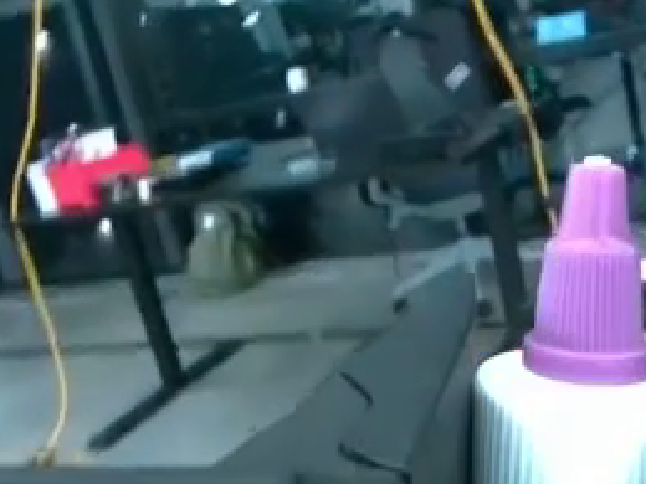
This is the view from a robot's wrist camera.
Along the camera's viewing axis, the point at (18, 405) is 349.0 cm out.
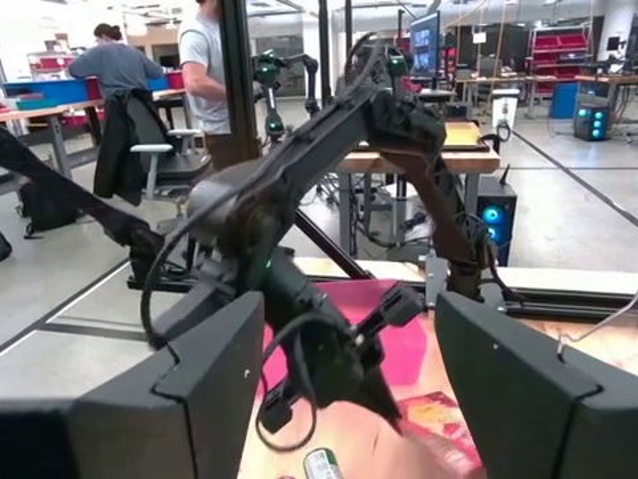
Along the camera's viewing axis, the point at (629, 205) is 342.8 cm out.
